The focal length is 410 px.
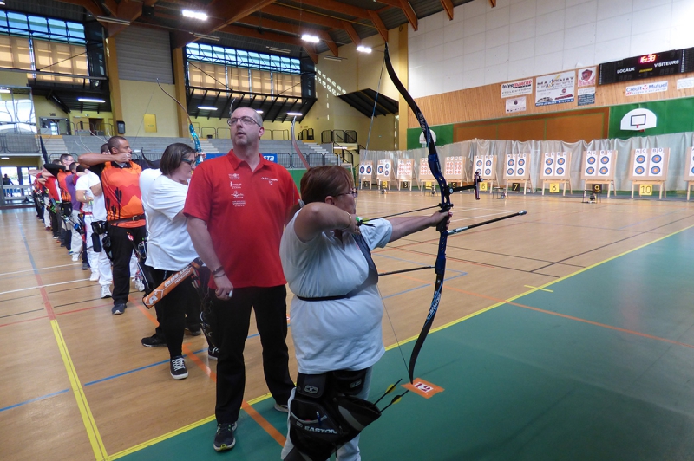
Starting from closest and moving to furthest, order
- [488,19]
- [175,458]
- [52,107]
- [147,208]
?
[175,458]
[147,208]
[488,19]
[52,107]

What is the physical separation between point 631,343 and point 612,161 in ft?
40.4

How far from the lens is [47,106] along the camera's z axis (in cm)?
2181

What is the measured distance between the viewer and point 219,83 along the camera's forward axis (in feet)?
77.8

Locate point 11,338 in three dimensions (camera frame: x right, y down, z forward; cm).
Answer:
(-244, 79, 296)

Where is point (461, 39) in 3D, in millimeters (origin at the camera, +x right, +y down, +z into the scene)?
(4702, -7884, 16766)

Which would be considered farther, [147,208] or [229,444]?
[147,208]

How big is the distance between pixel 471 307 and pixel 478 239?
3246 millimetres

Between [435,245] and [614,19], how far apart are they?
12013 mm

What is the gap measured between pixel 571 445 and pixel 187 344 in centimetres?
230

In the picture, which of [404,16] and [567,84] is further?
[404,16]

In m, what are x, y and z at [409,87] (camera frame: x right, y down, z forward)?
(2.93, -6.65, 18.97)

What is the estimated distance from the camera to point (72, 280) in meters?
4.65

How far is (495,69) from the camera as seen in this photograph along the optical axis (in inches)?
627

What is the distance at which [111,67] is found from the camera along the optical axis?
60.3 feet

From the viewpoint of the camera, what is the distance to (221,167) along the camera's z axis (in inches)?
64.2

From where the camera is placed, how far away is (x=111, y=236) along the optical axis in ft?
10.5

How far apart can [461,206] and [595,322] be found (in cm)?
789

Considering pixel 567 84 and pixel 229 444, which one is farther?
pixel 567 84

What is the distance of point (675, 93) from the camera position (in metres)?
12.0

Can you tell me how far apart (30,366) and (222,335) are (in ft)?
5.49

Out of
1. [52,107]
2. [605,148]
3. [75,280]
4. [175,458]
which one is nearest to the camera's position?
[175,458]

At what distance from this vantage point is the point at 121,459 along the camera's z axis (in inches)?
63.5
